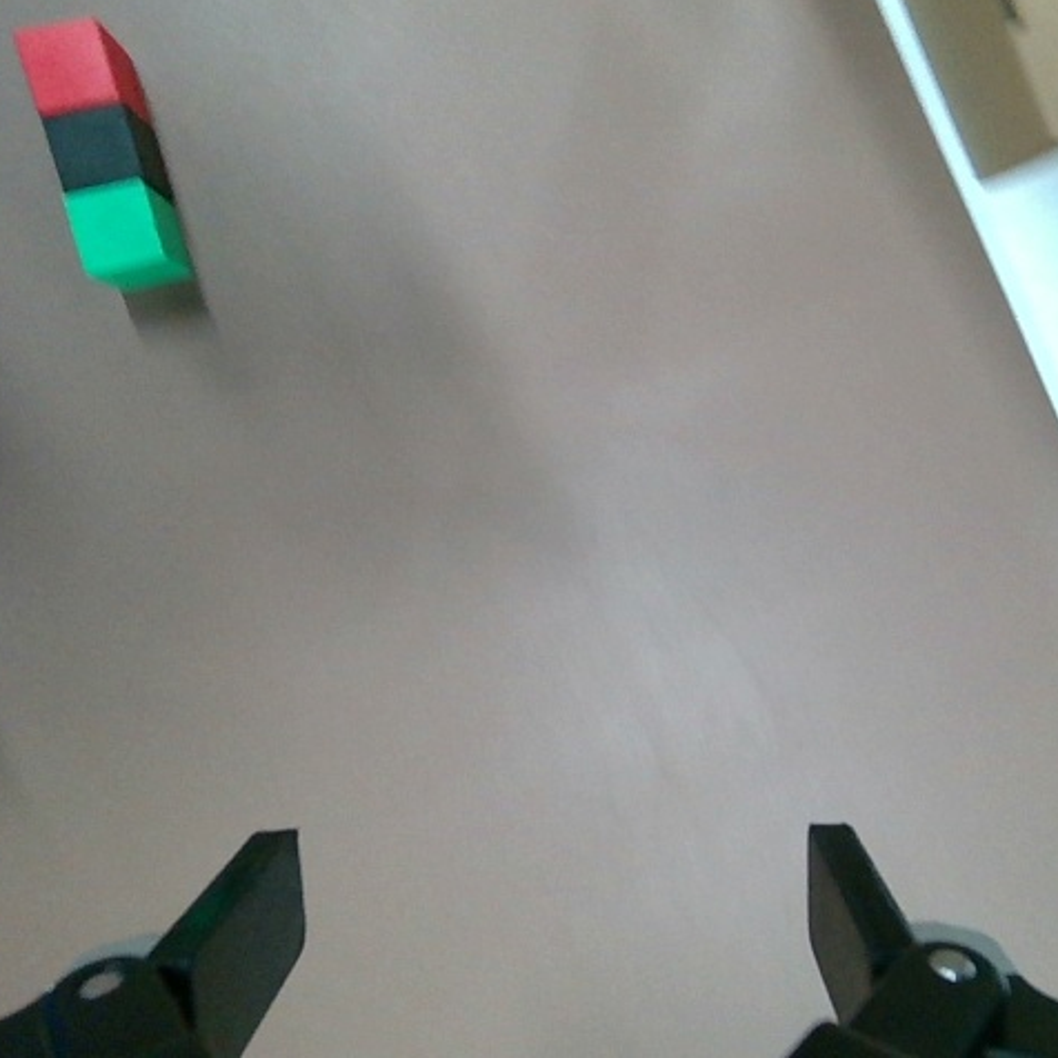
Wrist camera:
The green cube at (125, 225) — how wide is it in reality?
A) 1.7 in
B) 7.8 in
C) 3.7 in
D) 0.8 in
A
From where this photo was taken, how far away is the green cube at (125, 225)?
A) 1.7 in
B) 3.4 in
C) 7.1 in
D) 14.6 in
D
